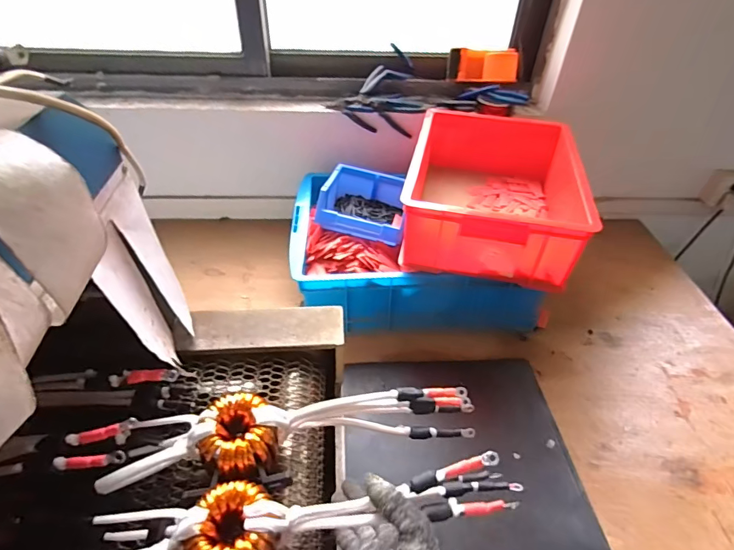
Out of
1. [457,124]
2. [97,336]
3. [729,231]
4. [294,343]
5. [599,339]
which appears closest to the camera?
[294,343]

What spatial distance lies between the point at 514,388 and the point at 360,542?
1.538ft

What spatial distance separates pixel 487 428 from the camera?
720mm

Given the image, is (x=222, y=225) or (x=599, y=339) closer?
(x=599, y=339)

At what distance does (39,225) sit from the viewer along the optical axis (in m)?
0.287

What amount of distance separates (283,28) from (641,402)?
44.51 inches

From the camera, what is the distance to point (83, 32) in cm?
121.2

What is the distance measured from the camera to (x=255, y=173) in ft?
3.717

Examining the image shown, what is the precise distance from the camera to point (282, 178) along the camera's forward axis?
1150 mm

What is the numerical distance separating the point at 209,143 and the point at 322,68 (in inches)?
13.19

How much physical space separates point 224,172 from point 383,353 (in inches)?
25.49

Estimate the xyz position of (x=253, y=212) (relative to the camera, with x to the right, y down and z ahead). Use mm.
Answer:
(-319, -175, 1186)

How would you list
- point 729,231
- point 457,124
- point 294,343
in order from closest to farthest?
point 294,343 < point 457,124 < point 729,231

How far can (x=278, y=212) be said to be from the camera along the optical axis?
119.7cm

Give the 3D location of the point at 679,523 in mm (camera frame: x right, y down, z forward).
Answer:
(454, 362, 614)

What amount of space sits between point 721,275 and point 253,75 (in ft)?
4.397

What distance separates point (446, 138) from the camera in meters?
1.003

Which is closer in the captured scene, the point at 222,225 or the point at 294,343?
the point at 294,343

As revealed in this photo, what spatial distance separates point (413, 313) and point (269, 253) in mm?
450

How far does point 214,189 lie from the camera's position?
44.19 inches

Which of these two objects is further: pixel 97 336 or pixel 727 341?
pixel 727 341

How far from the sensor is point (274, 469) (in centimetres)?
43.9

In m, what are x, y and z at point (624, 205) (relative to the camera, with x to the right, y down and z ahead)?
(0.715, -0.194, 1.174)
